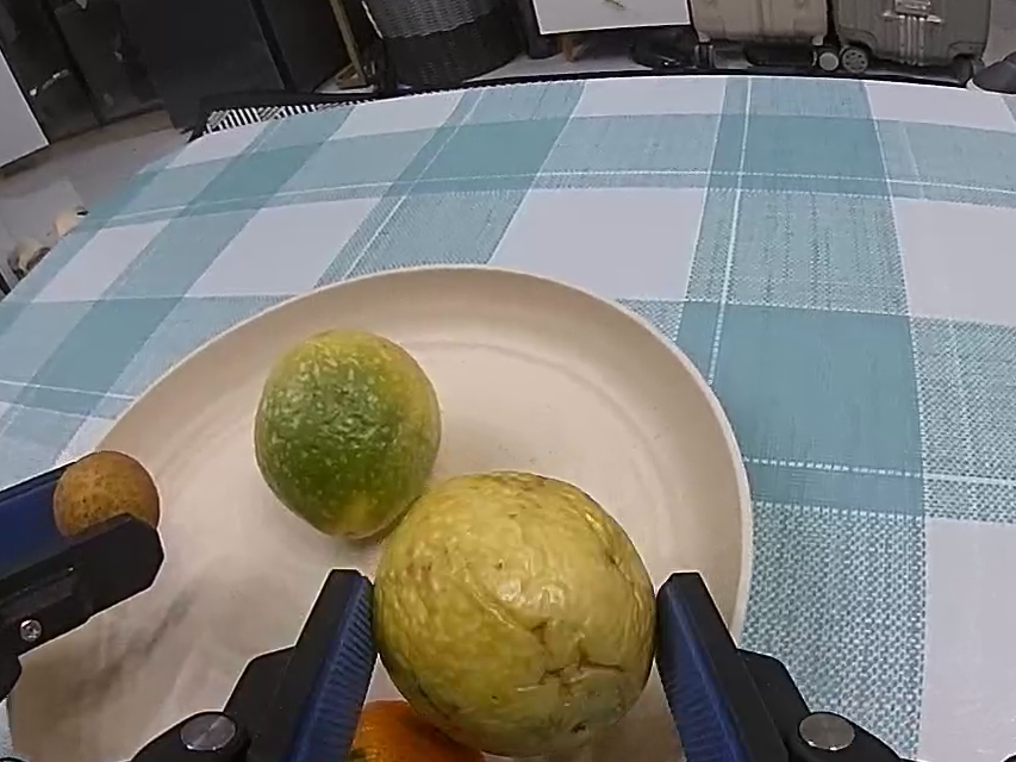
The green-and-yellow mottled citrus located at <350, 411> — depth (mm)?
Approximately 162 mm
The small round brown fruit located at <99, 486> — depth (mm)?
Approximately 153 mm
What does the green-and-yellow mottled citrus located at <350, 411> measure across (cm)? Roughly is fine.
Approximately 4 cm
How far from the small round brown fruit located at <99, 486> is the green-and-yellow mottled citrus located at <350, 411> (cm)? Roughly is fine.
Approximately 6 cm
